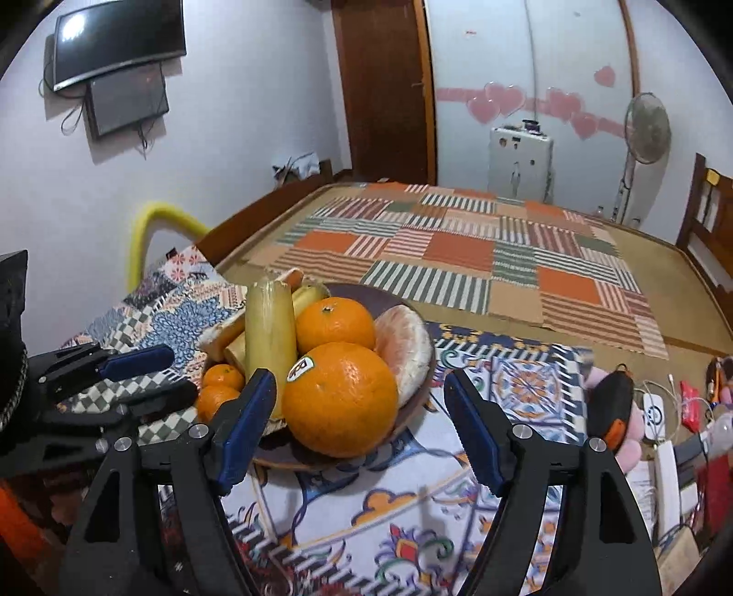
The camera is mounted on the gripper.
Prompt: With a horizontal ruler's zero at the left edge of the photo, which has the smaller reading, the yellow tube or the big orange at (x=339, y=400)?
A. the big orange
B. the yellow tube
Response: B

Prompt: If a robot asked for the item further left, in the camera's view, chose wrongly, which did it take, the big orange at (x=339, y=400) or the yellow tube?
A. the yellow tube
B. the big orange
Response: B

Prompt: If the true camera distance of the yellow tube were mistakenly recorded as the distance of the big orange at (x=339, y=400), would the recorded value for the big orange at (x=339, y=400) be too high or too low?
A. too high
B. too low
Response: A

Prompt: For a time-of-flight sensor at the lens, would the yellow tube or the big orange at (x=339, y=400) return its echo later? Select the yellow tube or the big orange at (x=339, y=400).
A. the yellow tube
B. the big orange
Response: A

